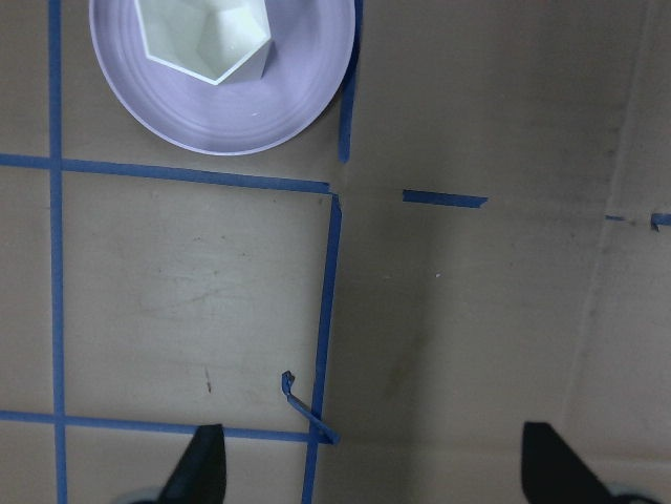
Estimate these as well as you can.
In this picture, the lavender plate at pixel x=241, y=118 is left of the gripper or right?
left
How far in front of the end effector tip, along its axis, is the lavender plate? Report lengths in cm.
25.3 cm
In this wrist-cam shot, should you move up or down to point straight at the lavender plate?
up
